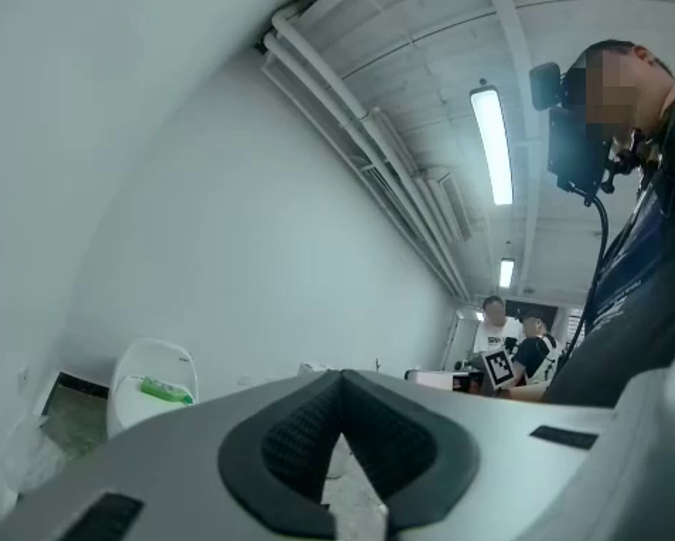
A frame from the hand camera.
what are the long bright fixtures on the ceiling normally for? lighting the room
Estimate the distance between the camera and the point located at (x=166, y=391). Reply in plain English. Depth: 92 cm.
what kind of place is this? It's an indoor room with plain white walls, exposed ceiling pipes and a few people working.
What is the distance between point (x=422, y=340) and the point located at (x=166, y=391), measured point to point? Reply in plain English. approx 477 cm
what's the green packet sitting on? It's on the seat of the white chair.
What's the distance from my viewpoint to point (x=232, y=89)? Reply in plain English. 163 cm or so.
distance from camera to point (x=149, y=211)? Reply in plain English. I'd estimate 132 cm.
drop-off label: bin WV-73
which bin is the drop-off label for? bin WV-73
